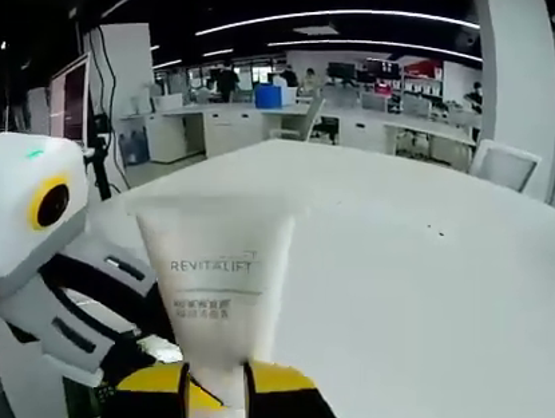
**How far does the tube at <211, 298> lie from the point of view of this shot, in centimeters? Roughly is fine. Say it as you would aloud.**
Ten centimetres

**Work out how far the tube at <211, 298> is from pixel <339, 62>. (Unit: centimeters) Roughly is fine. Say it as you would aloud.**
Five hundred seventy-five centimetres

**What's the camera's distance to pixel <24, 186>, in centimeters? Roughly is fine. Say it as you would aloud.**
Eight centimetres

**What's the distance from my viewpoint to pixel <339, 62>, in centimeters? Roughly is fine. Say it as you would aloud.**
Four hundred ninety centimetres

